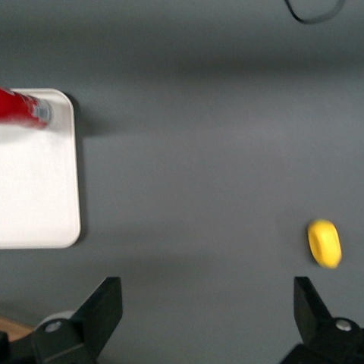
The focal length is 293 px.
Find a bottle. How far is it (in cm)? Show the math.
Location: (11, 105)
Endpoints: (9, 124), (16, 92)
Apparent size = √((16 - 9)² + (124 - 92)²) = 33 px
Actual size ≈ 4.3 cm
Distance from the camera = focal length · actual size / apparent size = 293 · 4.3 / 33 = 38.2 cm
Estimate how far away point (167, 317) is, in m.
0.533
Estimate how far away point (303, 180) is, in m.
0.523
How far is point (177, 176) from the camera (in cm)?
50.9
